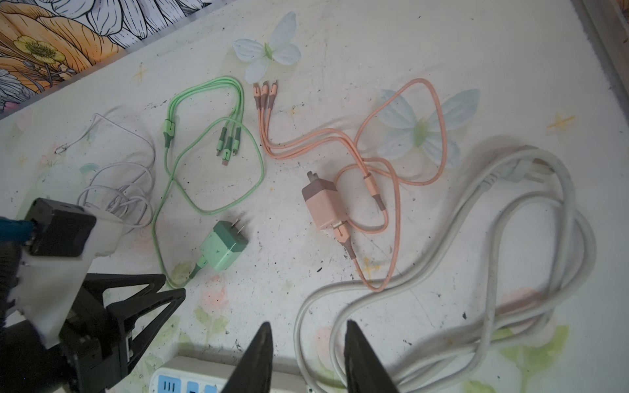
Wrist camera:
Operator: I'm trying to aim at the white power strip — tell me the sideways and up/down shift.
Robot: Left by 143 mm, down by 190 mm
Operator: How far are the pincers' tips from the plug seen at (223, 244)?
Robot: Roughly 200 mm
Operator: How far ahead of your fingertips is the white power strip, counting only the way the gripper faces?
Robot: Roughly 83 mm
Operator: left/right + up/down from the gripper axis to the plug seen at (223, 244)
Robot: Left by 104 mm, down by 71 mm
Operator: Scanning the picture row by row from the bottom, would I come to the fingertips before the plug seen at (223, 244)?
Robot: Yes
